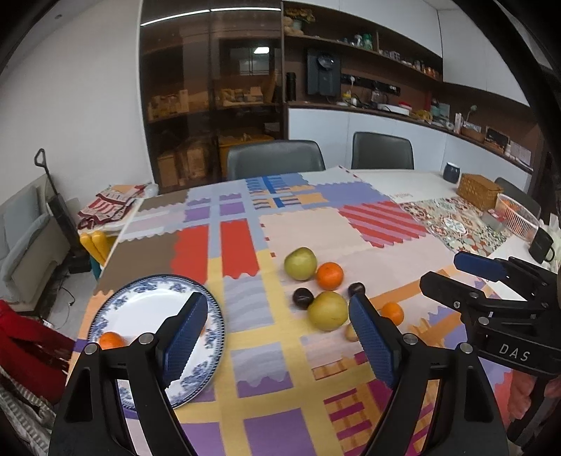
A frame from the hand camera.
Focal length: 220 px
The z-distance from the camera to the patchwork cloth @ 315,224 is 46.1cm.
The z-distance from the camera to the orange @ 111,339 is 19.0cm.
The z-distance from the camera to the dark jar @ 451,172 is 75.5cm.
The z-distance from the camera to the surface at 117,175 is 130.0cm.
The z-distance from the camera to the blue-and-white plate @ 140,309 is 26.7cm.
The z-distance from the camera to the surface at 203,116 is 110.2cm.
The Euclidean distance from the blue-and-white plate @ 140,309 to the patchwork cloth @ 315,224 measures 37.6cm.
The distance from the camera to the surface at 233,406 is 17.5cm.
